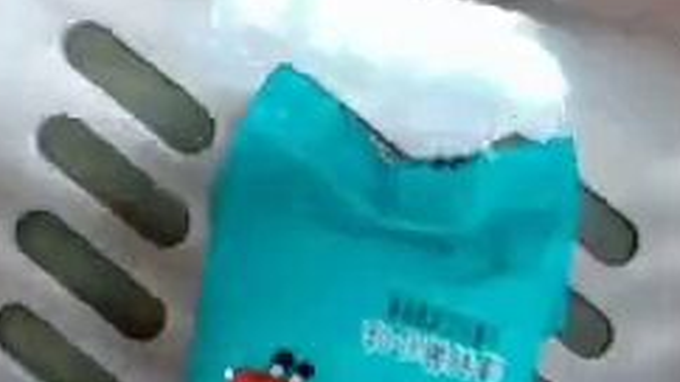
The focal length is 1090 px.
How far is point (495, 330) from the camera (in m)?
0.149
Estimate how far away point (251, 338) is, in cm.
15.0
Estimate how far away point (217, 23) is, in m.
0.202
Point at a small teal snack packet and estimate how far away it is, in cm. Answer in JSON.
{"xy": [380, 307], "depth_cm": 15.0}
